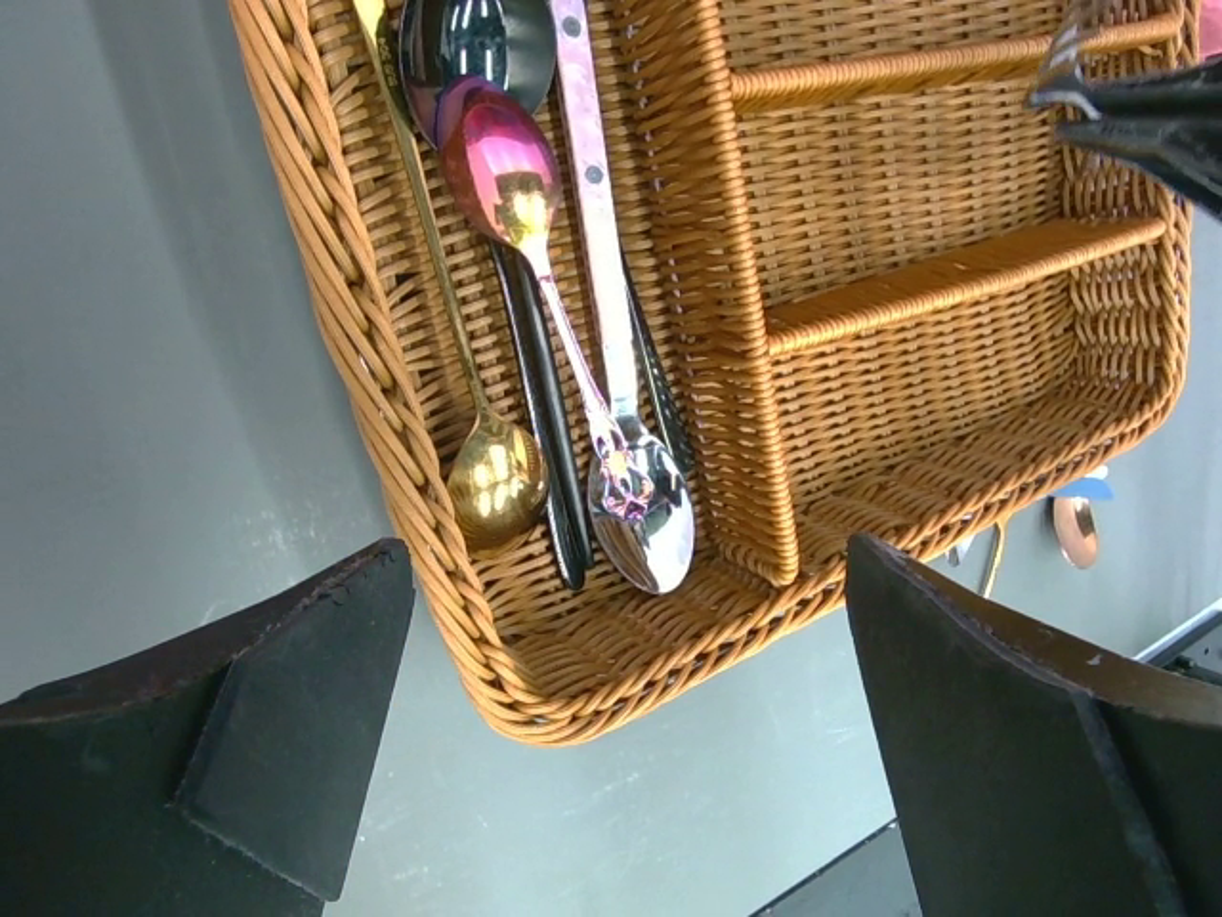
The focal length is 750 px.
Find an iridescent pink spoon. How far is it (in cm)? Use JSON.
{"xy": [499, 163], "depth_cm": 22.4}
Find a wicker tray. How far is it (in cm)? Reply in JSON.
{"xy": [919, 306], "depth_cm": 28.2}
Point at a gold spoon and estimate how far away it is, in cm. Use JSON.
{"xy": [499, 476], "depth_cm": 25.7}
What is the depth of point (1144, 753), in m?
0.06
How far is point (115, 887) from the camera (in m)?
0.07
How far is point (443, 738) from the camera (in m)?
0.29
